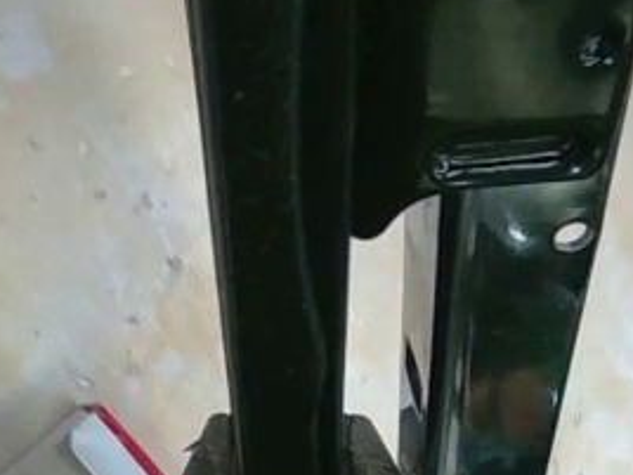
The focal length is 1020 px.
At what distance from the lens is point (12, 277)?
211 mm

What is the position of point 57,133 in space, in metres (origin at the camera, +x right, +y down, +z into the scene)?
(-0.054, -0.022, 0.216)

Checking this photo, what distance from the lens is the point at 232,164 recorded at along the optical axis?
0.086 m

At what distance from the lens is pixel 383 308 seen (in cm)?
25.4

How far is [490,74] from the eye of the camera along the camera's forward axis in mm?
97

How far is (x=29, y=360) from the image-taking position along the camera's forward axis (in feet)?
0.696

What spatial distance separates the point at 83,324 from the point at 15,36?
0.061 meters

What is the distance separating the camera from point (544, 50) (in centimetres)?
9.5

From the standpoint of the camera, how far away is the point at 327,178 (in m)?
0.088

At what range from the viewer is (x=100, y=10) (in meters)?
0.221

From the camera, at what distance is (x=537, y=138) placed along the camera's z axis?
4.00 inches

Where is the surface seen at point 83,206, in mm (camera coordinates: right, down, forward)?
(-50, -6, 218)

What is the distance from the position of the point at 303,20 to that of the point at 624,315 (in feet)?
0.747

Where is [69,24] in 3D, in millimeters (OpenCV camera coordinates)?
(-52, -45, 218)

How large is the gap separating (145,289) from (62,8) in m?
0.062
